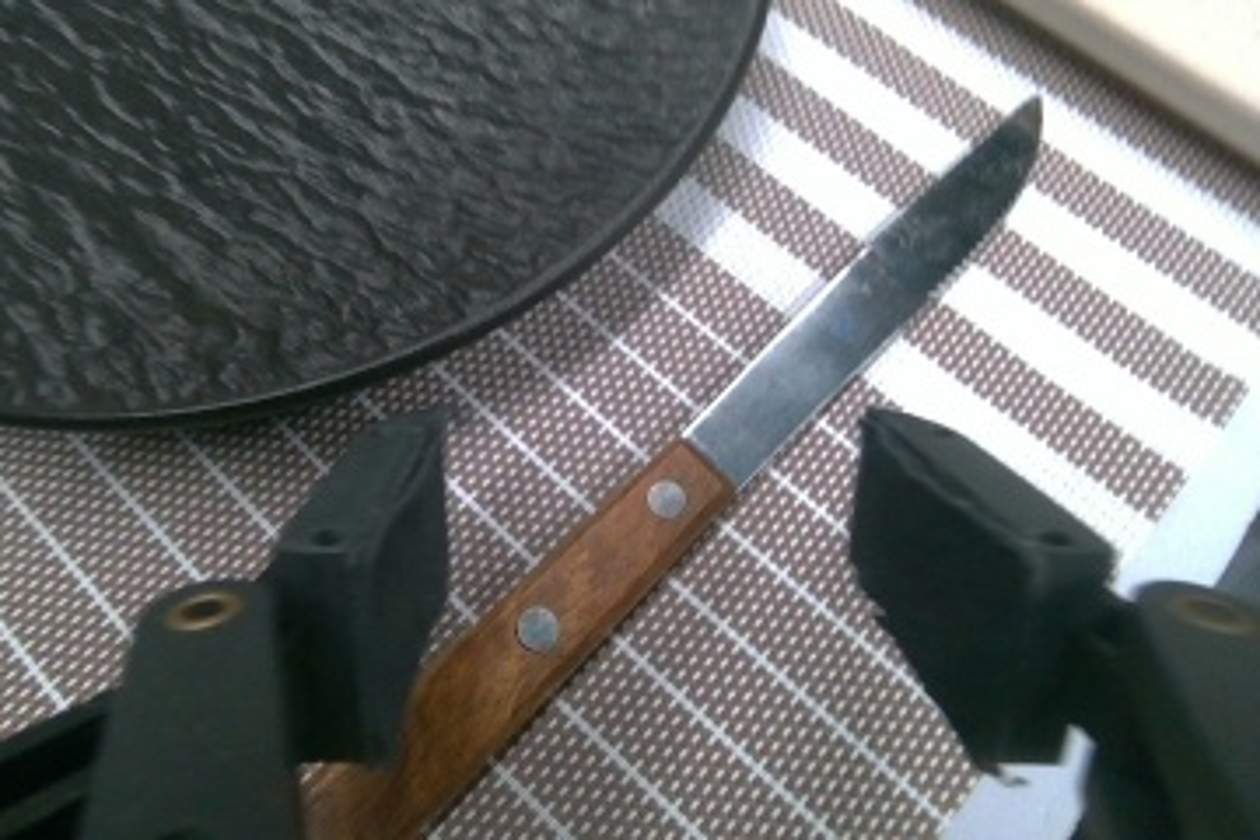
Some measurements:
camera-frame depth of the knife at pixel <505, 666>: 11.1 cm
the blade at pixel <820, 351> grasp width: 1.4 cm
